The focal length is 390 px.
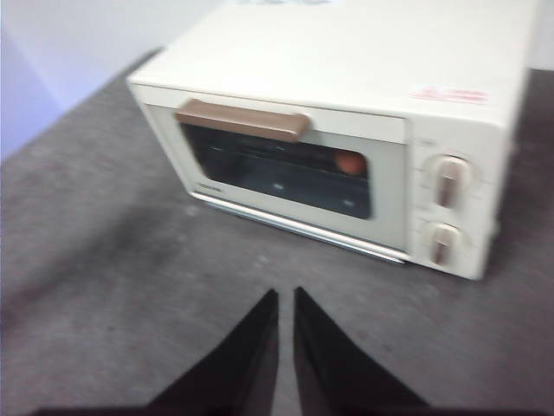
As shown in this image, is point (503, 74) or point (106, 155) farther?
point (106, 155)

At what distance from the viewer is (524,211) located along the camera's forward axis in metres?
0.44

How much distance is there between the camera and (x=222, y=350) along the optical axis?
84 mm

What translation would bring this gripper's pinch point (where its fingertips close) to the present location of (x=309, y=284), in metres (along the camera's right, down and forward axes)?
(0.027, 0.057, 0.310)

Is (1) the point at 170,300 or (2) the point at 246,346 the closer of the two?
(2) the point at 246,346

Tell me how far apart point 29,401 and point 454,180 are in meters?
0.46

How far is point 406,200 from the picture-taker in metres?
0.34

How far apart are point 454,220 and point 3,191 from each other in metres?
0.72

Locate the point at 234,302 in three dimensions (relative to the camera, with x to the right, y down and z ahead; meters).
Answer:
(-0.056, 0.107, 0.437)

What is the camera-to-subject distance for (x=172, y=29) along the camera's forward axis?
89.2 cm

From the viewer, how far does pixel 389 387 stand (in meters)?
0.07

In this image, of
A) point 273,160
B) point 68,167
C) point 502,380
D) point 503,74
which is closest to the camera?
point 503,74

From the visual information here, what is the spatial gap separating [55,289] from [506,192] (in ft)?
1.87

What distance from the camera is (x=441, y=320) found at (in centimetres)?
37.7

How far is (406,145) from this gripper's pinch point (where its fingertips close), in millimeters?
213

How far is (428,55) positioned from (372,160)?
9.6cm

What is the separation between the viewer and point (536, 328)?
35.5 centimetres

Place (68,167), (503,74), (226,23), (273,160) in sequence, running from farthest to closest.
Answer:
(68,167) > (273,160) > (226,23) > (503,74)

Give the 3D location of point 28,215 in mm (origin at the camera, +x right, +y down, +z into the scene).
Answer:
(-403, 13, 620)

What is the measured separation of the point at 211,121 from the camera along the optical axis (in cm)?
36.4

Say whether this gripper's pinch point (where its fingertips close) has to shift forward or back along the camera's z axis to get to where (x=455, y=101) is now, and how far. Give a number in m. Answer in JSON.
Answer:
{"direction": "forward", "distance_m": 0.151}

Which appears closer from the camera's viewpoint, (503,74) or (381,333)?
(503,74)

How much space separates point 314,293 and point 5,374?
0.35m

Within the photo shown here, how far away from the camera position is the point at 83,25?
3.284ft

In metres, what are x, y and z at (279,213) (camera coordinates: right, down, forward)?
(-0.006, 0.008, 0.478)

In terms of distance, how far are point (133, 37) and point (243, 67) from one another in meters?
0.72

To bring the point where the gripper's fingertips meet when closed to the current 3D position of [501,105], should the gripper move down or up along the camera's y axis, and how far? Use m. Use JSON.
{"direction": "up", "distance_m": 0.097}
